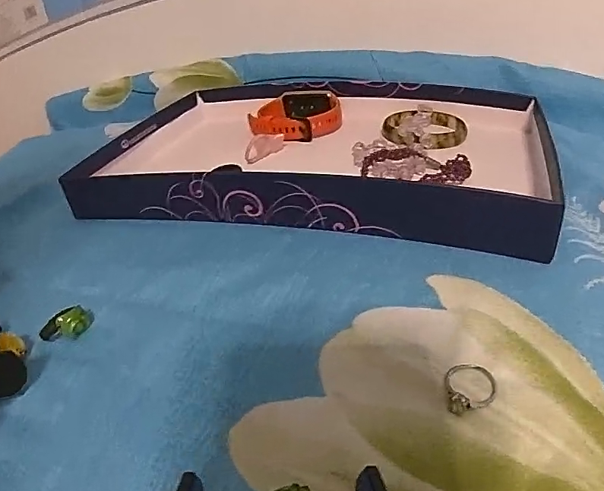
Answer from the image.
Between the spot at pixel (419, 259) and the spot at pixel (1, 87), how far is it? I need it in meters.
0.754

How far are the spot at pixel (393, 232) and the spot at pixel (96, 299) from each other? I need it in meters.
0.148

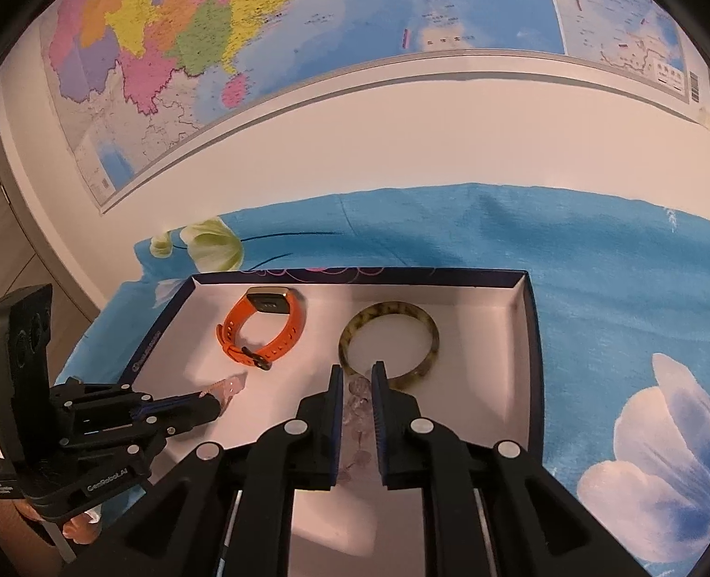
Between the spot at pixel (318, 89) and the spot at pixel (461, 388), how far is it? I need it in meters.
0.241

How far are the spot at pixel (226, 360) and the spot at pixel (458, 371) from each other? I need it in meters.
0.168

